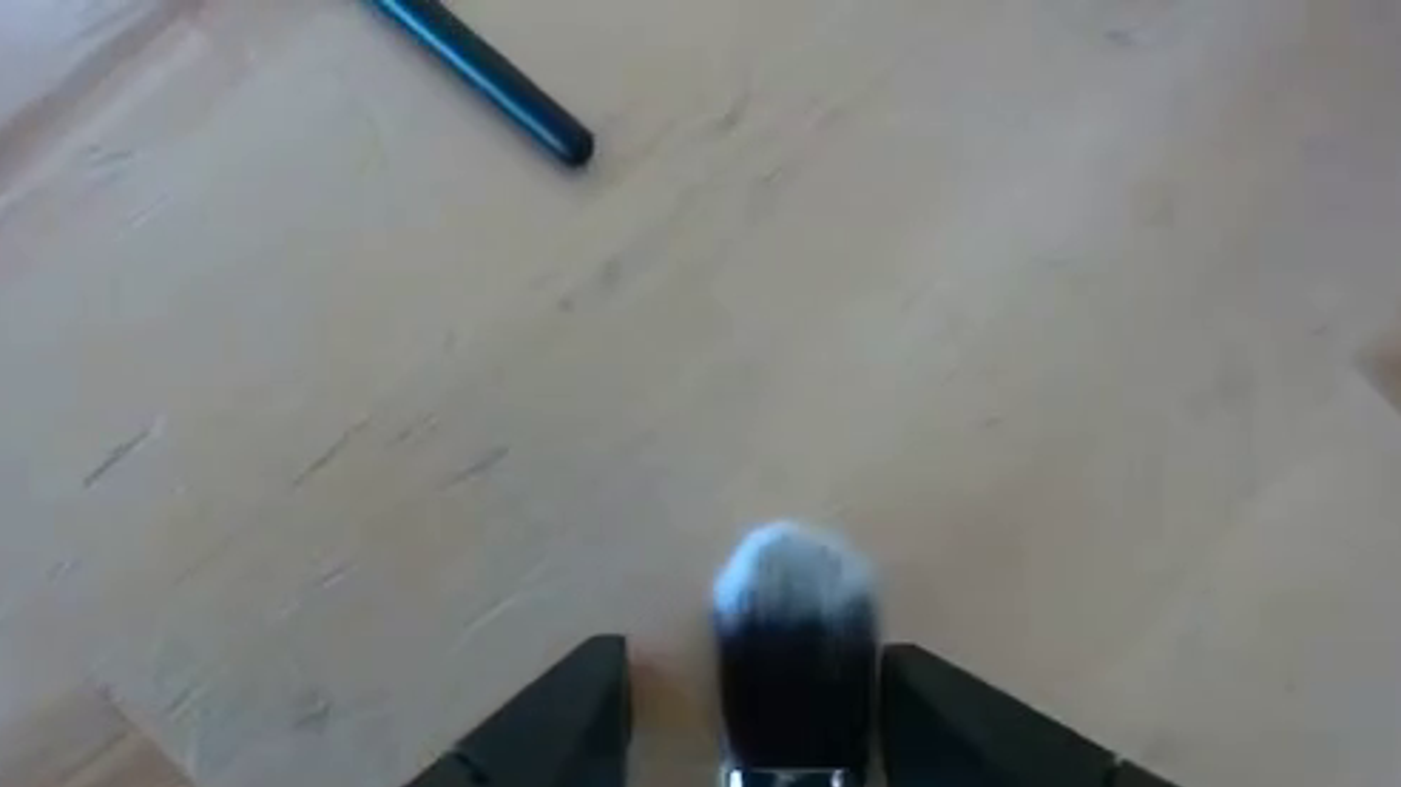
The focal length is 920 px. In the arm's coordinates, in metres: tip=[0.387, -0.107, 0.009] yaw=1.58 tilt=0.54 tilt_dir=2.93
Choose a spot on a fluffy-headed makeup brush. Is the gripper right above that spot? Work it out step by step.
Fluffy-headed makeup brush: at (797, 632)
Where the gripper would land: (760, 680)
Offset right in the image ≈ 0.003 m
Offset up in the image ≈ 0.005 m
Image right, in the arm's axes = (cos(yaw), sin(yaw)) = (cos(1.58), sin(1.58)) = (-0.009, 1.000)
Image up, in the arm's axes = (-sin(yaw), cos(yaw)) = (-1.000, -0.009)
Move = offset right × image right + offset up × image up = 0.003 × (-0.009, 1.000) + 0.005 × (-1.000, -0.009) = (-0.005, 0.003) m
Goal = tip + move = (0.387, -0.107) + (-0.005, 0.003) = (0.382, -0.104) m
Length of the move = √((-0.005)² + 0.003²) = 0.006 m
Lined up (within 0.02 m)? 0.006 < 0.02, so yes
